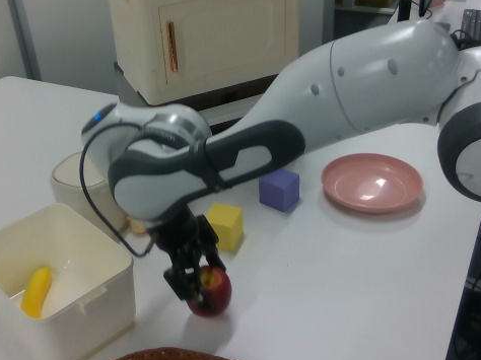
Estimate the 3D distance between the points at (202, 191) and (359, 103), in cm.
20.4
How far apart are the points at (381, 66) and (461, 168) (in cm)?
12.6
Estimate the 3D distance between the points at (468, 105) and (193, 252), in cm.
47.2
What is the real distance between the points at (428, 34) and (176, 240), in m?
0.46
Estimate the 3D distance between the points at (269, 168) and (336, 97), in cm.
10.7
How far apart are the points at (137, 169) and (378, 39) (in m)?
0.30
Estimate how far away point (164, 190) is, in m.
0.73
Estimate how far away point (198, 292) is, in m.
0.94
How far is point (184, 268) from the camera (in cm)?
94.4
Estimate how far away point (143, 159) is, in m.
0.73
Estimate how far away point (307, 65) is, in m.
0.67
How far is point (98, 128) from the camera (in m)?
0.83
